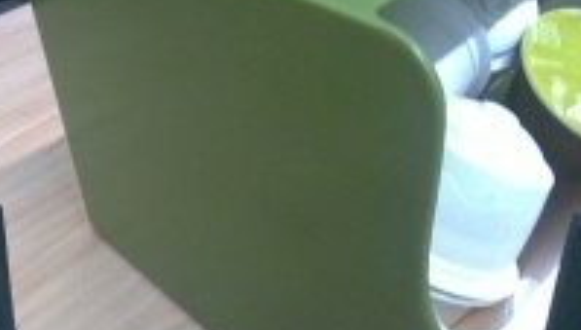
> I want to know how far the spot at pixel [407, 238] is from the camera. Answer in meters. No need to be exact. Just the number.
0.12
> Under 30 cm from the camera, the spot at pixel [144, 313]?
Yes
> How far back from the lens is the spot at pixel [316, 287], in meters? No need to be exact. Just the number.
0.15
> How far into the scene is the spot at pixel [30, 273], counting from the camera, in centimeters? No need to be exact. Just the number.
22
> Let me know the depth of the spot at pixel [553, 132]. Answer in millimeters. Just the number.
180
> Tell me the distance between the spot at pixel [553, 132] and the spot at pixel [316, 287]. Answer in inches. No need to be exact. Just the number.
3
